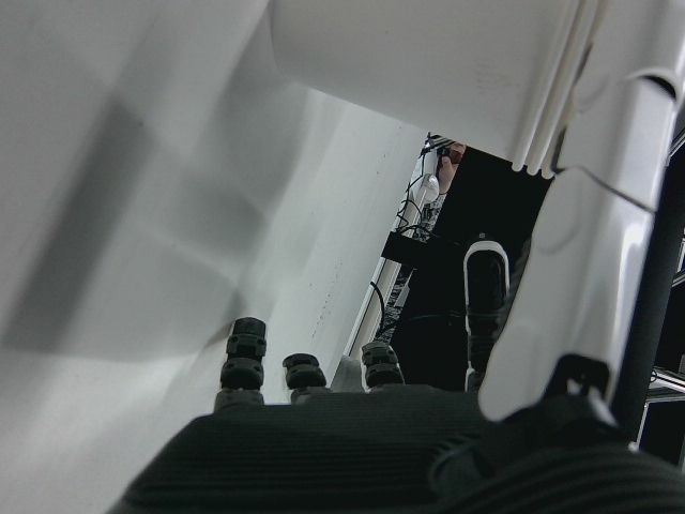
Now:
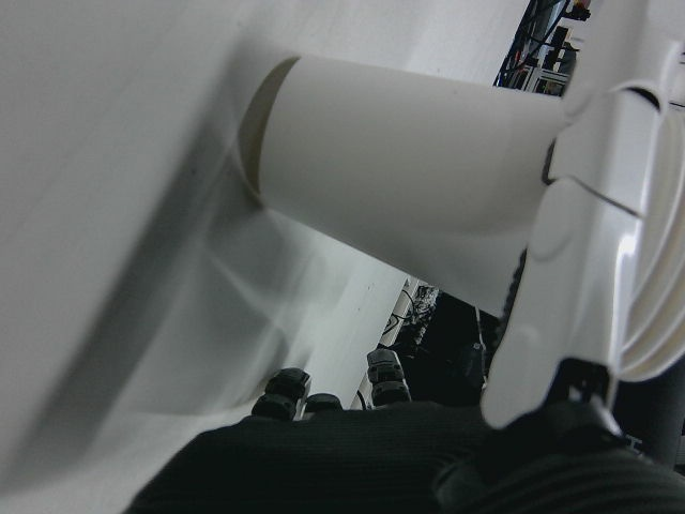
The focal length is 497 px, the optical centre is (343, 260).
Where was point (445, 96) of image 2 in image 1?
out of view
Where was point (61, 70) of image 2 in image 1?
out of view
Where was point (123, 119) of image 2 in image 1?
out of view
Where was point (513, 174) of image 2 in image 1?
out of view
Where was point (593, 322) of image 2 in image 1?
moved
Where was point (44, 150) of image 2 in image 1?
out of view
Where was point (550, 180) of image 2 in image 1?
on the gripper
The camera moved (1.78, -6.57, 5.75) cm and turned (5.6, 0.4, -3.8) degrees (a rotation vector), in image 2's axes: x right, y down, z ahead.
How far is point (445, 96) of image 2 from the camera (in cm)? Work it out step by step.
Match in image 1: out of view, so can't triangulate
Depth ≈ 12.7 cm
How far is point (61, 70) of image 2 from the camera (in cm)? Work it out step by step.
Match in image 1: out of view, so can't triangulate
Depth ≈ 8.9 cm
